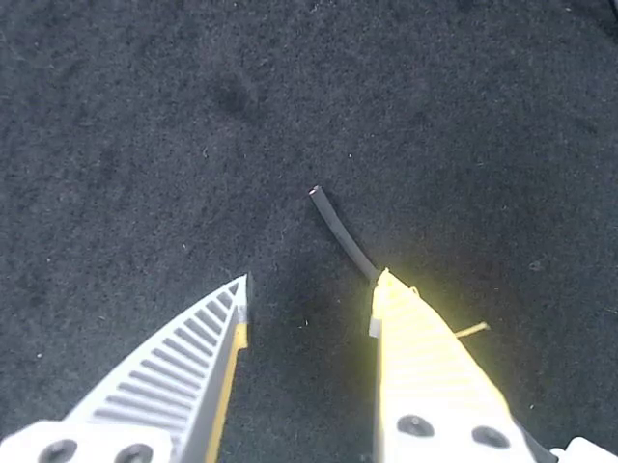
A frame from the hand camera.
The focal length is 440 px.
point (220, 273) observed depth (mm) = 148
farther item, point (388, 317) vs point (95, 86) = point (95, 86)
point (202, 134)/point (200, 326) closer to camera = point (200, 326)
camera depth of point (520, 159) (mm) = 163
